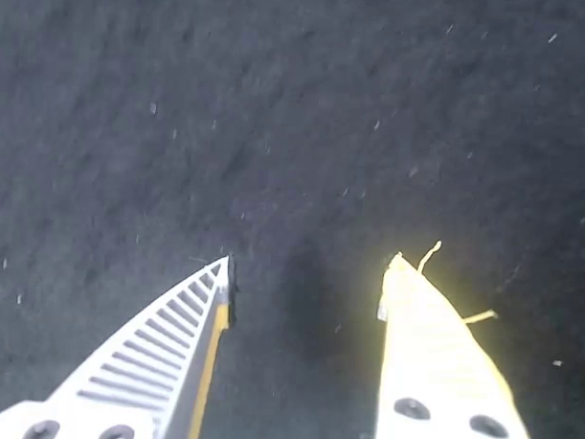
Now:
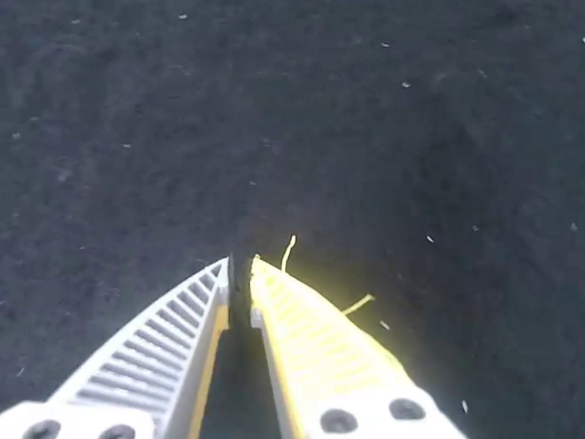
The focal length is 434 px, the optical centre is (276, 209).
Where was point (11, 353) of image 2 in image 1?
[337, 311]
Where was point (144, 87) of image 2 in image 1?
[505, 98]
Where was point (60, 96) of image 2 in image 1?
[425, 94]
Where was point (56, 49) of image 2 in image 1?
[431, 48]
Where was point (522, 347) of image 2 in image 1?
out of view
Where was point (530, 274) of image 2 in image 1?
out of view
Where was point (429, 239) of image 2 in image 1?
out of view
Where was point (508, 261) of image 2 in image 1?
out of view
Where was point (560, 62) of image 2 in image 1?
out of view
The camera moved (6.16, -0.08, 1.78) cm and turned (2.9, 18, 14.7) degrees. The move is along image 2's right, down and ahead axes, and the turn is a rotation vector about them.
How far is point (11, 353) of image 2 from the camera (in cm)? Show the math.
Match in image 1: (337, 311)
Lens distortion: small
Corrected for the turn = (337, 311) rotated by (-2.9, -18, -14.7) degrees = (228, 332)
Parallax in x = 228 - 11 = 217 px
Pixels from centre = 228 - 276 = -48 px
Depth = (focal length * move right - pixels from centre * move ahead) / parallax = (434 * 6.16 - (-48) * 1.78) / 217 = (2673.44 - (-85.44)) / 217 = 2758.88 / 217 = 12.7 cm
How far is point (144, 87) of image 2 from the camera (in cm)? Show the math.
Match in image 1: (505, 98)
Lens distortion: small
Corrected for the turn = (505, 98) rotated by (-2.9, -18, -14.7) degrees = (323, 98)
Parallax in x = 323 - 144 = 179 px
Pixels from centre = 323 - 276 = 47 px
Depth = (focal length * move right - pixels from centre * move ahead) / parallax = (434 * 6.16 - 47 * 1.78) / 179 = (2673.44 - 83.66) / 179 = 2589.78 / 179 = 14.5 cm
